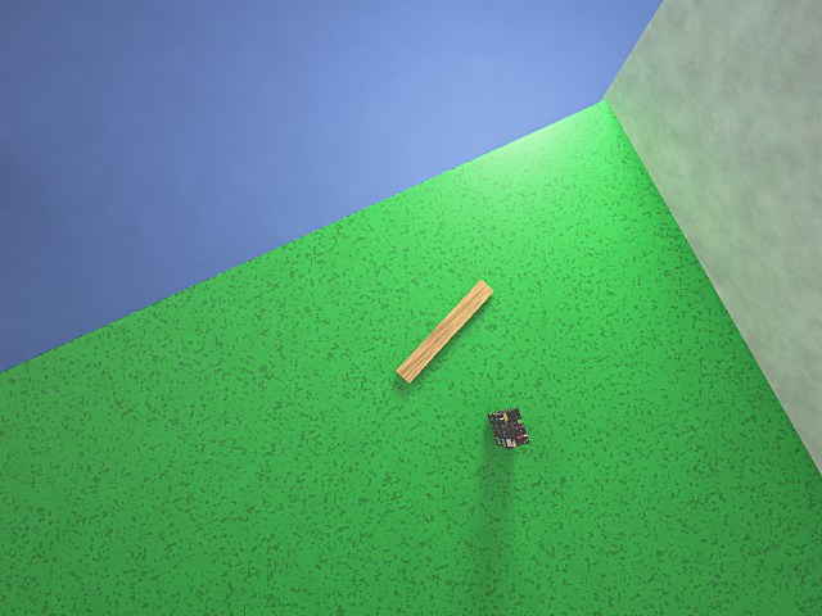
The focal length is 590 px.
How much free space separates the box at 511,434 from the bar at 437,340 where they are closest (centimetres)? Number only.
15.1

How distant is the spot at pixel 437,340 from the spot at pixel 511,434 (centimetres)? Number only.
24.2

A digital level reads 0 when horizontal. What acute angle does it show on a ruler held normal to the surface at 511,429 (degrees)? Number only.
89

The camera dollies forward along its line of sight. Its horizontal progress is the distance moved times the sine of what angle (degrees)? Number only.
10

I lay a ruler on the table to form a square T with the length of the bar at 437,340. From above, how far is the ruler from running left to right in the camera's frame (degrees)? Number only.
42

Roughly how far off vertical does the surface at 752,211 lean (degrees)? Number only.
0

